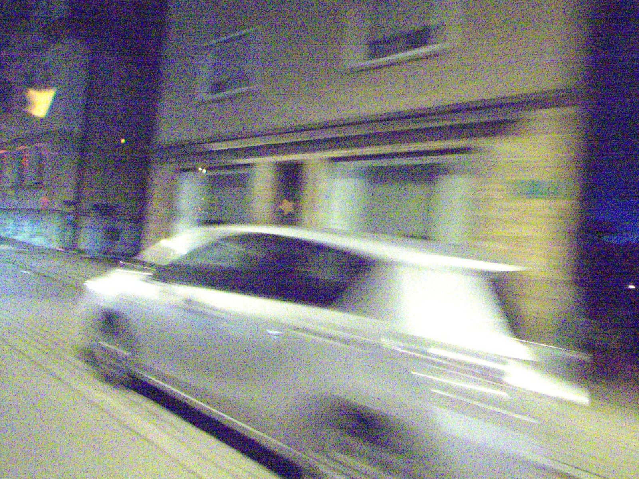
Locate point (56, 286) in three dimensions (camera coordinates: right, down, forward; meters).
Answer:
(-5.23, 0.91, 8.14)

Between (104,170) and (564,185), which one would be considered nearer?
(564,185)

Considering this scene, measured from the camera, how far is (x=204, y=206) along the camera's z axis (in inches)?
394

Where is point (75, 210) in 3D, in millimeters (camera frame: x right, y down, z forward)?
(-8708, -1002, 14632)

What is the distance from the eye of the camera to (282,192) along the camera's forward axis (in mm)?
8457

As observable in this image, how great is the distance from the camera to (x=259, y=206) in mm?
8211

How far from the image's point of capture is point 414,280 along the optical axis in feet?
6.88

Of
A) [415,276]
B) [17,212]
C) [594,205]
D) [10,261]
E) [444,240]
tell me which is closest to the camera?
[415,276]

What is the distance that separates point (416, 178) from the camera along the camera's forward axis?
6.75 meters

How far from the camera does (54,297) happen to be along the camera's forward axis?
716 cm

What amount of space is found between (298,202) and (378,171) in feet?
7.08

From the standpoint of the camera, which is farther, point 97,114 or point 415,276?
point 97,114

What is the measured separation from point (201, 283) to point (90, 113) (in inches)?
570

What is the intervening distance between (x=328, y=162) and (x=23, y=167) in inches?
593

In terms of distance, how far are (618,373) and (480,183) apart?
4110 mm

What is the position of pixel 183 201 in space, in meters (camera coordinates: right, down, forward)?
(-3.43, -0.91, 10.22)

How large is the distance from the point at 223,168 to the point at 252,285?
6.74m

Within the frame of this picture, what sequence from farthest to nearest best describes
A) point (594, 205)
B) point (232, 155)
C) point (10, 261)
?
point (594, 205)
point (10, 261)
point (232, 155)

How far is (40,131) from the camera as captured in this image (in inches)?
607

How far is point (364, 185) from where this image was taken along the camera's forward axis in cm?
740

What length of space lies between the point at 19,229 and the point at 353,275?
57.9 ft

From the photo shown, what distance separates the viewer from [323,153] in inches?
290

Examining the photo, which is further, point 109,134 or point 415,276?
point 109,134
